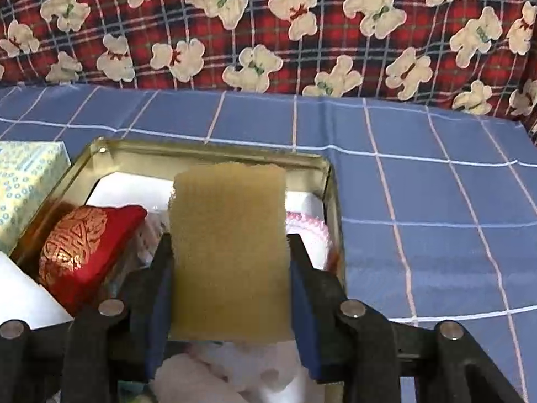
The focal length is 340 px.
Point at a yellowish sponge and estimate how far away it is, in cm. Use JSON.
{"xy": [231, 290], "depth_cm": 10.4}
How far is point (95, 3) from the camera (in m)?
0.374
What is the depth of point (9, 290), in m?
0.117
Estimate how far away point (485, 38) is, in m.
0.323
